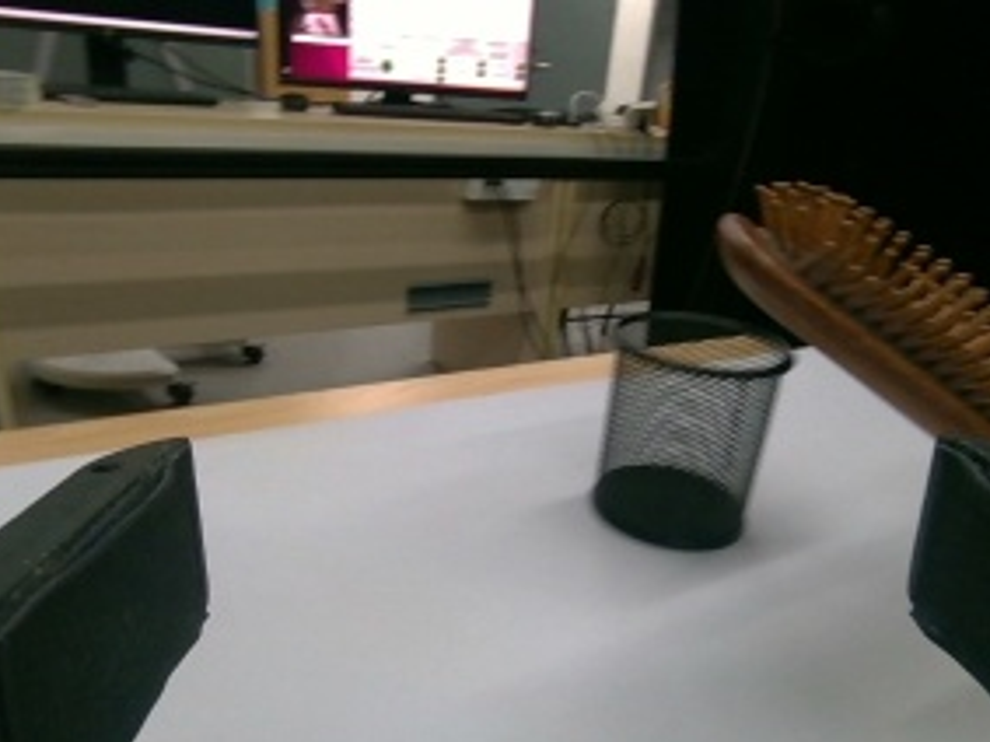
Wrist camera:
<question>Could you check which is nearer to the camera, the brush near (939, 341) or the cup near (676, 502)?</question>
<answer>The brush is in front.</answer>
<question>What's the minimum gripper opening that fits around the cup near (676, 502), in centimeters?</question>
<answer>Probably around 7.5 cm.</answer>
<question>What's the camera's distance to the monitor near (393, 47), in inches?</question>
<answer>I'd say 68.6 in.</answer>
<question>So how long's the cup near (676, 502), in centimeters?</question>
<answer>Maybe 12.6 cm.</answer>
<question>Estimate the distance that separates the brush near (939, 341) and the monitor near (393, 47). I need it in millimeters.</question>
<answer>Just about 1744 mm.</answer>
